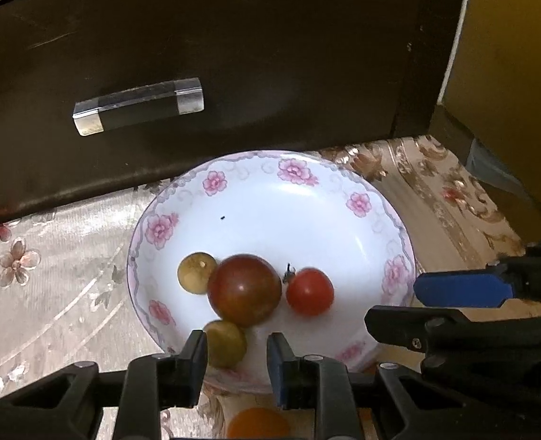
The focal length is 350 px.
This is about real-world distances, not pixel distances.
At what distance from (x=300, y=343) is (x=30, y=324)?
0.188 m

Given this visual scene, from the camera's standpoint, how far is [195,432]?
0.557ft

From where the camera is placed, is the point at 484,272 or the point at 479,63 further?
the point at 479,63

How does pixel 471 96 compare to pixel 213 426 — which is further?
pixel 471 96

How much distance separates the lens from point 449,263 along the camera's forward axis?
252 millimetres

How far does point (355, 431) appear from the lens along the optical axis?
0.205ft

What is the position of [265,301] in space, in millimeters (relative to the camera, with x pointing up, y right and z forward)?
(-44, -3, 190)

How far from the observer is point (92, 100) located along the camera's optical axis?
0.213m

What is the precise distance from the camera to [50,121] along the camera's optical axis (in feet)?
0.699

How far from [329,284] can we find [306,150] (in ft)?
0.481

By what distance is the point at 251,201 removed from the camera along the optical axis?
0.271 metres

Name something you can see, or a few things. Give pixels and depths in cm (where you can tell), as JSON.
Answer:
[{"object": "clear handle", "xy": [138, 106]}, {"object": "floral tablecloth", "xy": [12, 280], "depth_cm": 22.0}, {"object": "large dark red tomato", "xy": [244, 290], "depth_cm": 18.6}, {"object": "small red tomato", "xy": [309, 291], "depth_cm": 20.1}, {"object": "white floral plate", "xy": [330, 208], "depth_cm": 26.5}, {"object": "orange fruit", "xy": [259, 422], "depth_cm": 15.4}]

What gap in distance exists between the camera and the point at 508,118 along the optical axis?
63.6 centimetres

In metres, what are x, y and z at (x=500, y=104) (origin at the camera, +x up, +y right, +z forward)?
(0.274, 0.526, 0.648)

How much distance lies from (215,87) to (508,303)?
278 mm

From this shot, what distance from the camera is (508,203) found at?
68.1 cm

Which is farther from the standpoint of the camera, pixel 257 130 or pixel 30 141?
pixel 257 130

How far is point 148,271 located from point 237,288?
6.4cm
